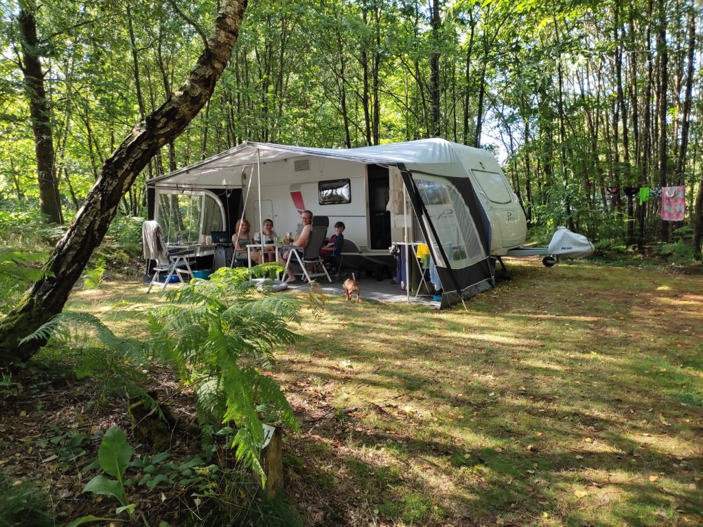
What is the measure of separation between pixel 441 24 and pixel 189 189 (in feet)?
24.3

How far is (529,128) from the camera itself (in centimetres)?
1238

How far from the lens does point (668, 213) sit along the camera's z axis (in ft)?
27.7

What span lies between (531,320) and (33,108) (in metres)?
9.82

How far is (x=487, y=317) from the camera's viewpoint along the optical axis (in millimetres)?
5145

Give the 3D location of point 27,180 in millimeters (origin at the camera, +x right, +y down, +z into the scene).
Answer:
(-10853, -2797, 14180)

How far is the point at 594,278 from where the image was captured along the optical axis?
7.55 meters

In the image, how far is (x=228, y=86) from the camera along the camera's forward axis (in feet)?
36.0

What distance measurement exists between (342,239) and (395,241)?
1.15 m

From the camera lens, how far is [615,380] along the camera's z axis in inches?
128

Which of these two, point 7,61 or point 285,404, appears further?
point 7,61

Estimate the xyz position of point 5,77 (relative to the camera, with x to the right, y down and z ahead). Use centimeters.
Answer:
(-608, -326, 742)

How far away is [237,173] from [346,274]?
12.3 feet

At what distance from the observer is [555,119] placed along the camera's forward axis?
1118cm

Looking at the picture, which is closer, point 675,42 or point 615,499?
point 615,499

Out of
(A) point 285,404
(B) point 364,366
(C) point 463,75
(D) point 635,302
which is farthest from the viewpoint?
(C) point 463,75

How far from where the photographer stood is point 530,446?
2.38 m

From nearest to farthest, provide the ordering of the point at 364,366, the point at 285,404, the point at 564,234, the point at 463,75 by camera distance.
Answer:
the point at 285,404, the point at 364,366, the point at 564,234, the point at 463,75

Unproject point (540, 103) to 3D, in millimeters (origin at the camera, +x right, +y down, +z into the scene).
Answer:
(4867, -4125, 10883)

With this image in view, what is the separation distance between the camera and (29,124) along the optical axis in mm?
9523

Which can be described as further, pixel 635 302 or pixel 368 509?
pixel 635 302

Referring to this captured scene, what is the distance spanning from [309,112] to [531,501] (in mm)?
13024

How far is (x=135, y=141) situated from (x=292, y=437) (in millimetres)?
1936
